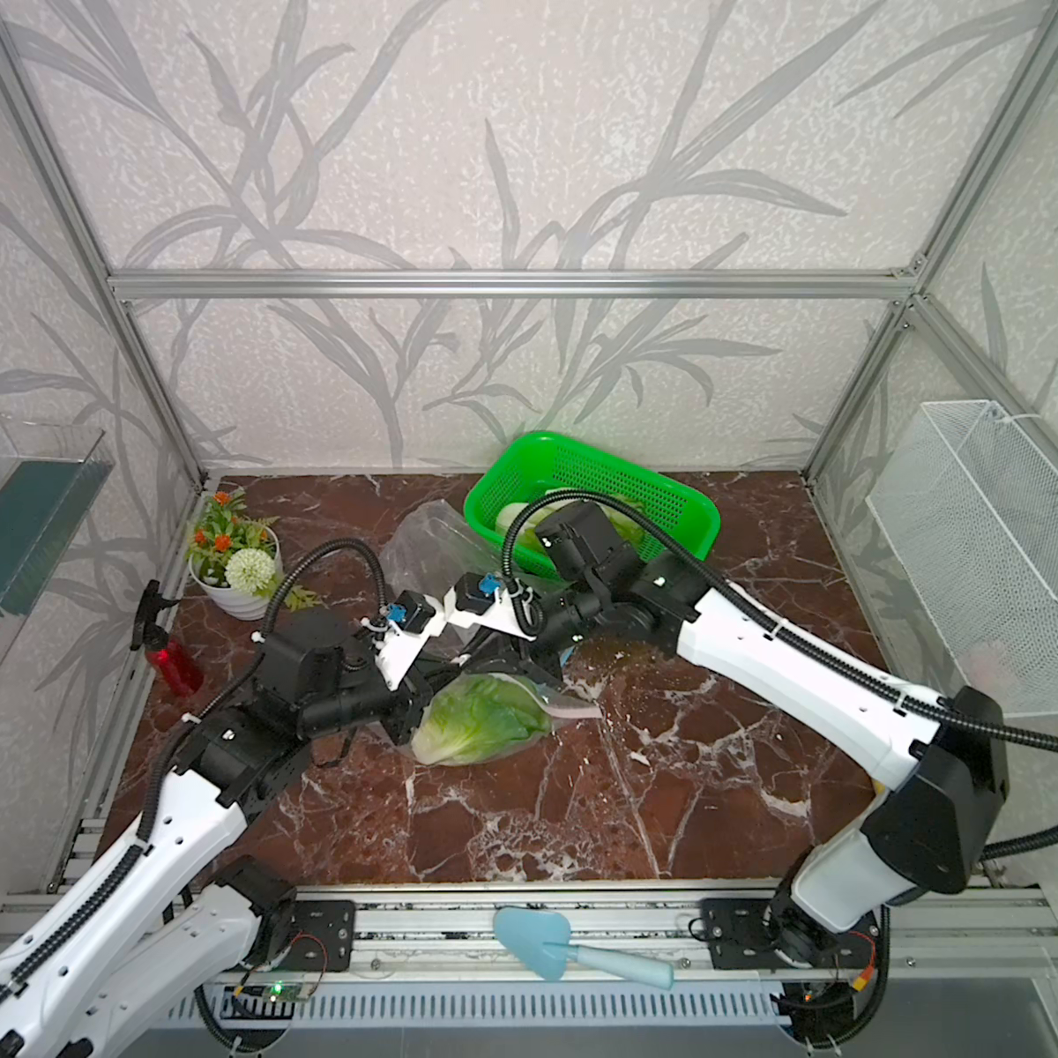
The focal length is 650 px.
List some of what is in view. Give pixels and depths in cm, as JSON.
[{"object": "green circuit board", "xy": [271, 992], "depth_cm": 71.6}, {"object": "red spray bottle", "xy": [182, 674], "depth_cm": 91.6}]
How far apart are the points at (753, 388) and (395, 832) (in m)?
0.920
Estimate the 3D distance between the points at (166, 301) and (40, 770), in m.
0.686
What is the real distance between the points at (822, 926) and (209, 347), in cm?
111.9
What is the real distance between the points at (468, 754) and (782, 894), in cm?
36.3
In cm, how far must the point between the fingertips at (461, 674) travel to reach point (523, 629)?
12.7
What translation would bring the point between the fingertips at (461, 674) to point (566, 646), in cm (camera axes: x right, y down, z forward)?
10.6, -4.1, -6.4
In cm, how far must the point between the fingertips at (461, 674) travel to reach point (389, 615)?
15.1
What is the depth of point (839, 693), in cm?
46.5
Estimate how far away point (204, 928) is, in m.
0.591
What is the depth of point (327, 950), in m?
0.736
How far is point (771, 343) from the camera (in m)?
1.066
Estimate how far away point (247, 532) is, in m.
0.951
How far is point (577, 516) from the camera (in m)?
0.589
